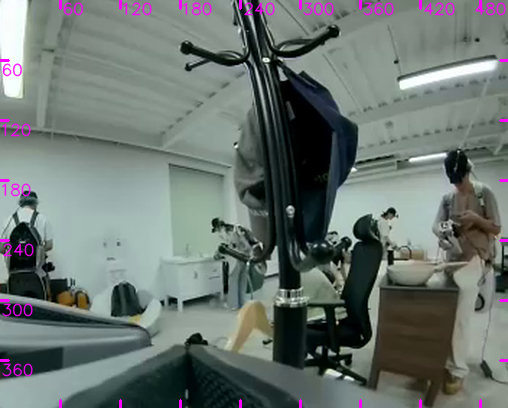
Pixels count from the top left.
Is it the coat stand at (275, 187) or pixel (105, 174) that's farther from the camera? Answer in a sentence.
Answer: From the camera's viewpoint, the farther of the coat stand at (275, 187) and pixel (105, 174) is pixel (105, 174).
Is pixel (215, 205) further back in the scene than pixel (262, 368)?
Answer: yes
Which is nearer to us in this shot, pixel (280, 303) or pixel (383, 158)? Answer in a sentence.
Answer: Of pixel (280, 303) and pixel (383, 158), the one in front from the camera's view is pixel (280, 303).
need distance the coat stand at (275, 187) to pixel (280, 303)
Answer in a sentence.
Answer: Going straight from the coat stand at (275, 187) to pixel (280, 303) covers 0.17 metres.
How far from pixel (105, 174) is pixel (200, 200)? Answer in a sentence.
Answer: Pixel (200, 200) and pixel (105, 174) sit about 1.90 metres from each other.
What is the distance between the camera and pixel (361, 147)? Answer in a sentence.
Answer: In this image, the depth of pixel (361, 147) is roughly 4.89 metres.
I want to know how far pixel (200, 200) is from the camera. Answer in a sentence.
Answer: The range from the camera to pixel (200, 200) is 4.24 metres.
